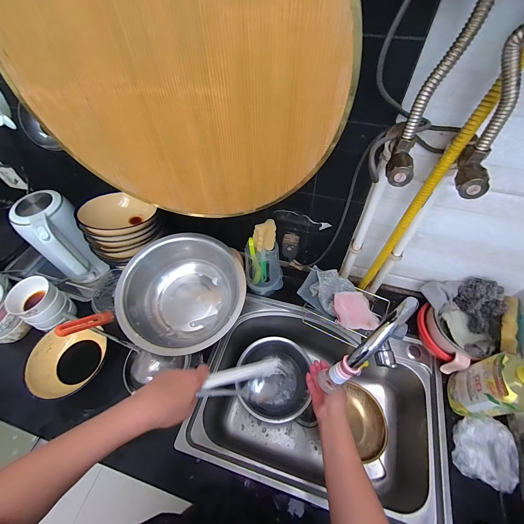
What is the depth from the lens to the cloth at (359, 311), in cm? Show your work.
Edges: (337, 320), (379, 320)
Physical size parallel to the image plane ≈ 9.4 cm
Size in pixels = 379 − 337 = 42 px
Focal length ≈ 270 px
Depth = focal length × physical size / size in pixels = 270 × 9.4 / 42 = 60.4 cm
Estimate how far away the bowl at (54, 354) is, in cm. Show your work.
Edges: (25, 363), (102, 363)
Physical size parallel to the image plane ≈ 19.8 cm
Size in pixels = 102 − 25 = 77 px
Depth = focal length × physical size / size in pixels = 270 × 19.8 / 77 = 69.4 cm
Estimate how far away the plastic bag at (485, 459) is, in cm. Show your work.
Edges: (492, 417), (492, 488)
Physical size parallel to the image plane ≈ 14.9 cm
Size in pixels = 488 − 417 = 71 px
Depth = focal length × physical size / size in pixels = 270 × 14.9 / 71 = 56.7 cm
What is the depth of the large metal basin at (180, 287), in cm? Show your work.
Edges: (114, 292), (246, 292)
Physical size parallel to the image plane ≈ 31.6 cm
Size in pixels = 246 − 114 = 132 px
Depth = focal length × physical size / size in pixels = 270 × 31.6 / 132 = 64.6 cm
